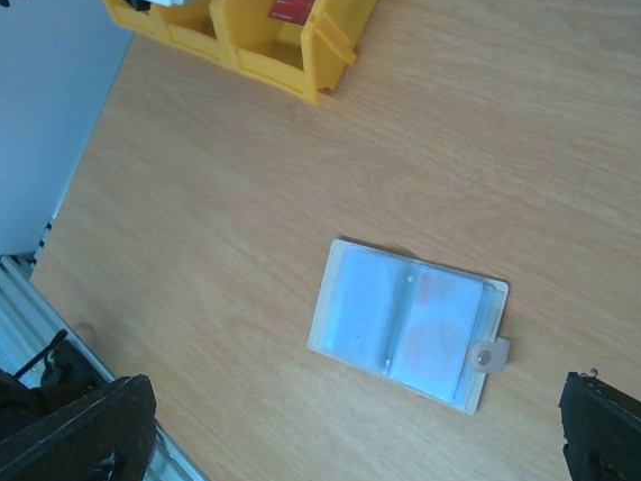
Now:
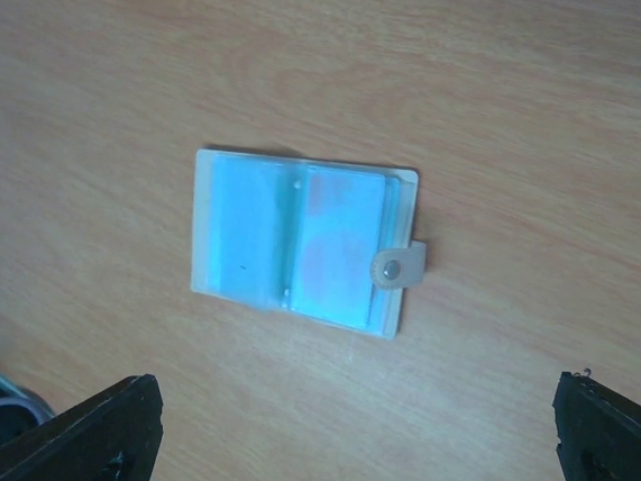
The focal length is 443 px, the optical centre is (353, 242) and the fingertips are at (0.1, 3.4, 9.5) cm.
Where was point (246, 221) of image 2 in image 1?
[365, 301]
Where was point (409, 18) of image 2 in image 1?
[514, 170]
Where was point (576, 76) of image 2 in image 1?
out of view
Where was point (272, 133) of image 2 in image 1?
[394, 235]
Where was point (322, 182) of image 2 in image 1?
[431, 280]
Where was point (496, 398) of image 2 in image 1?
out of view
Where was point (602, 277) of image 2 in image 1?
out of view
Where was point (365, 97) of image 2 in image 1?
[473, 221]
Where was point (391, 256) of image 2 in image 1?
[485, 347]
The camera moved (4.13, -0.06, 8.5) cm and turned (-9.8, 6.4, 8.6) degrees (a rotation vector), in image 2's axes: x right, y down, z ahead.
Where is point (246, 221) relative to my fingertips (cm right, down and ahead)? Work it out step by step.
In image 1: (365, 301)
Lens distortion: small
Corrected for the turn = (365, 301) rotated by (9.8, -6.4, -8.6) degrees = (319, 226)
Disparity in x = 319 - 246 = 73 px
Pixels from centre = 319 - 353 = -34 px
Depth = (focal length * move right - pixels from centre * move ahead) / disparity = (443 * 4.13 - (-34) * 8.5) / 73 = (1829.59 - (-289)) / 73 = 2118.59 / 73 = 29.0 cm
Right of the camera = (x - centre x) * depth / focal length = (246 - 353) * 29.0 / 443 = -7.0 cm
Down from the camera = (y - centre y) * depth / focal length = (221 - 242) * 29.0 / 443 = -1.4 cm
Offset = (right, down, depth) - fingertips = (-7.0, -1.4, 29.0) - (0.1, 3.4, 9.5) = (-7.1, -4.8, 19.5) cm
Is that point where the fingertips would close? no
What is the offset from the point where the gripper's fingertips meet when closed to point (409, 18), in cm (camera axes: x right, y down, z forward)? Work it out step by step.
In image 1: (514, 170)
Lens distortion: small
Corrected for the turn = (514, 170) rotated by (9.8, -6.4, -8.6) degrees = (448, 73)
Disparity in y = 73 - 18 = 55 px
Pixels from centre = 73 - 242 = -169 px
Depth = (focal length * move down - pixels from centre * move ahead) / disparity = (443 * (-0.06) - (-169) * 8.5) / 55 = (-26.58 - (-1436.5)) / 55 = 1409.92 / 55 = 25.6 cm
Right of the camera ≈ 3.2 cm
Down from the camera ≈ -13.1 cm
Offset = (right, down, depth) - fingertips = (3.2, -13.1, 25.6) - (0.1, 3.4, 9.5) = (3.1, -16.5, 16.1) cm
Is that point where the fingertips would close? no
